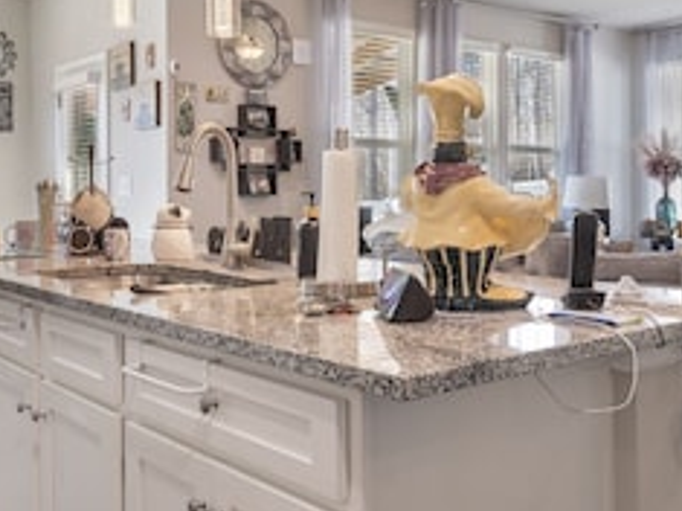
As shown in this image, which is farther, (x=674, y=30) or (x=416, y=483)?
(x=674, y=30)

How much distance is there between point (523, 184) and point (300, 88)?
2418 millimetres

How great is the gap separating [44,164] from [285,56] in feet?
7.92

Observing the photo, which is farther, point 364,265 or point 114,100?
point 114,100

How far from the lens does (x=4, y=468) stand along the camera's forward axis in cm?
248

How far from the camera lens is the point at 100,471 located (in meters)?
1.93

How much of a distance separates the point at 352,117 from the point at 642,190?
11.1ft

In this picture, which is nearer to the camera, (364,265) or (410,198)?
(410,198)

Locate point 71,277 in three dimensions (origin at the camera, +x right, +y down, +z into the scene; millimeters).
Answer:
(-802, 58, 2597)

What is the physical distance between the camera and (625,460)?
163 cm

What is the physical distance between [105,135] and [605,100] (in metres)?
4.66

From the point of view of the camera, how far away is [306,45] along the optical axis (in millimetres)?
5833

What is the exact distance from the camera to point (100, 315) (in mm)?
1882

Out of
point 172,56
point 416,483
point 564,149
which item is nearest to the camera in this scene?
point 416,483

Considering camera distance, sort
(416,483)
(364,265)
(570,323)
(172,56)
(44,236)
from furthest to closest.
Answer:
1. (172,56)
2. (44,236)
3. (364,265)
4. (570,323)
5. (416,483)

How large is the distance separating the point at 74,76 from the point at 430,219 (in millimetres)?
5295

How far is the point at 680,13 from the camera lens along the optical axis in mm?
7577

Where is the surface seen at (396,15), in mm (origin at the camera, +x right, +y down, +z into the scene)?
(404, -1795, 6432)

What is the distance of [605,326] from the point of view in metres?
1.57

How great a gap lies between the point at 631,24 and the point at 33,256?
653 centimetres

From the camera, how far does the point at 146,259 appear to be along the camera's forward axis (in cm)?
305

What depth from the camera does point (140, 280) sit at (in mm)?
2722

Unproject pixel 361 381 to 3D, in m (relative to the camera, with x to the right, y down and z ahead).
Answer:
(0.03, 0.17, 1.20)
